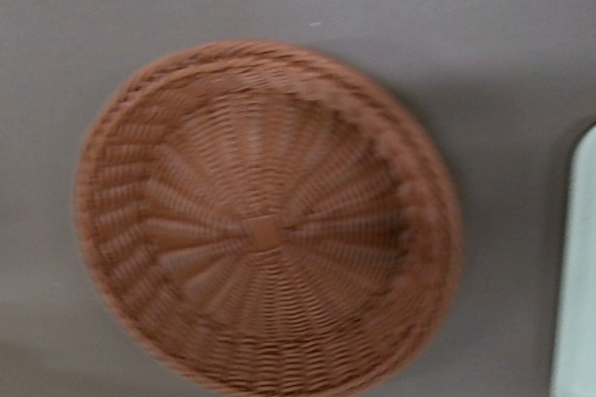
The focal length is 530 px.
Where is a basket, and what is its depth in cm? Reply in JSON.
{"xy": [271, 228], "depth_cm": 42.8}
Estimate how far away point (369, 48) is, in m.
0.370
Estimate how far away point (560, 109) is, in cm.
36.6
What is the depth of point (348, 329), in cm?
45.1
